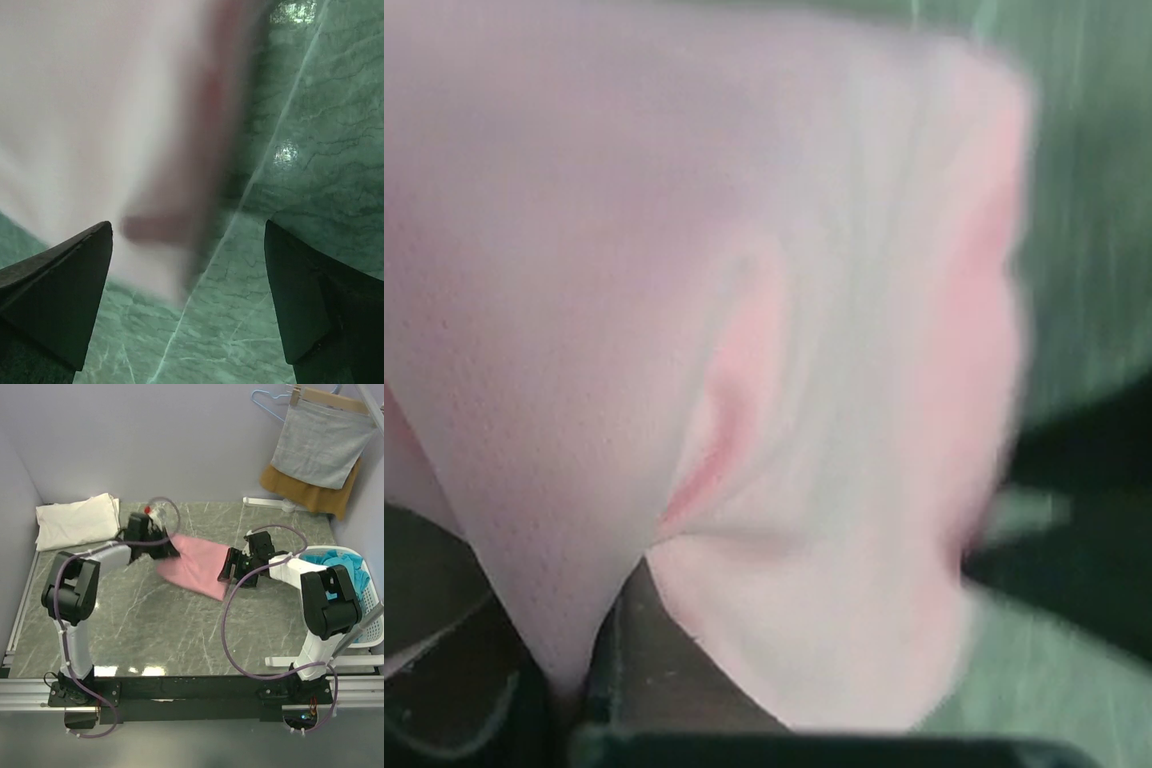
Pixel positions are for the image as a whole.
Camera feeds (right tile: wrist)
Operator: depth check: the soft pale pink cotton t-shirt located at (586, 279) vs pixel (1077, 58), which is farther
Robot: Of the soft pale pink cotton t-shirt located at (586, 279) and pixel (1077, 58), the one with the larger depth is pixel (1077, 58).
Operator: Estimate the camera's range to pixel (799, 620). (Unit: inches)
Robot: Measured from the camera, pixel (799, 620) is 9 inches away.
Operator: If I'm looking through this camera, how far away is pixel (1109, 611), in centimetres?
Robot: Pixel (1109, 611) lies at roughly 25 centimetres from the camera.
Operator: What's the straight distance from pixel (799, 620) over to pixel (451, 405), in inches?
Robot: The distance of pixel (799, 620) from pixel (451, 405) is about 5 inches.
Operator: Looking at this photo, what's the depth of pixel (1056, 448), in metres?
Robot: Pixel (1056, 448) has a depth from the camera of 0.33 metres.
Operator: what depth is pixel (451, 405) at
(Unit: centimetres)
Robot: In this image, the depth of pixel (451, 405) is roughly 12 centimetres.
